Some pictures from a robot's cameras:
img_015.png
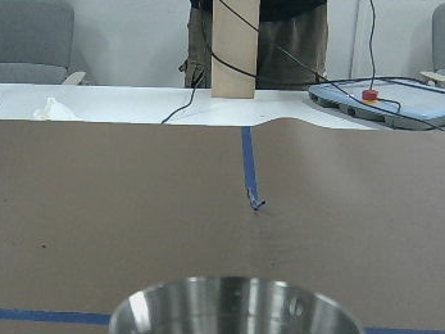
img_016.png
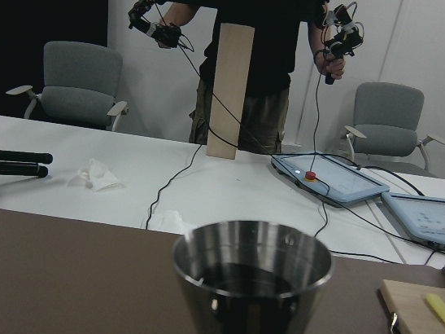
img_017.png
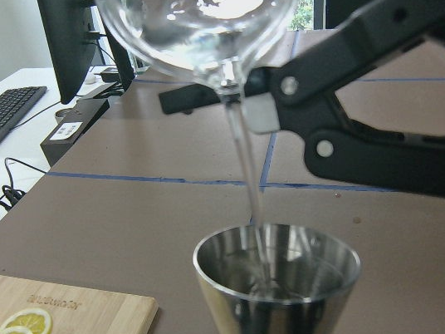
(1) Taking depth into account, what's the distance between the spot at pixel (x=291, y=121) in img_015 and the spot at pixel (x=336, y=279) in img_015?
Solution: 33.6 cm.
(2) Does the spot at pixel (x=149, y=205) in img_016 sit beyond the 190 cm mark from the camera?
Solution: No.
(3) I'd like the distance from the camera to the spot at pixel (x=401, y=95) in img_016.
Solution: 225.4 cm.
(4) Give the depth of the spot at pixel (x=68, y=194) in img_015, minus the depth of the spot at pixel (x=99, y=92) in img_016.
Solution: -164.0 cm.
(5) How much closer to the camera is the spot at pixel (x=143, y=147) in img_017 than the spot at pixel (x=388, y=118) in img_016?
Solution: 154.5 cm.
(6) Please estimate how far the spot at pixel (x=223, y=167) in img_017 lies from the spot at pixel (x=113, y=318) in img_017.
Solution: 31.9 cm.
